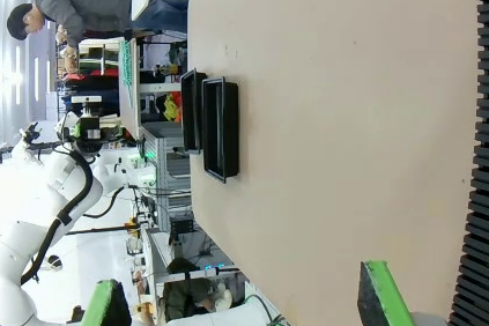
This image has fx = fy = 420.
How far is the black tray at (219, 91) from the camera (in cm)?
79.9
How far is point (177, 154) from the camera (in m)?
2.99
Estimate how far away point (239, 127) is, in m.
0.74
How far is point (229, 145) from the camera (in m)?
0.74
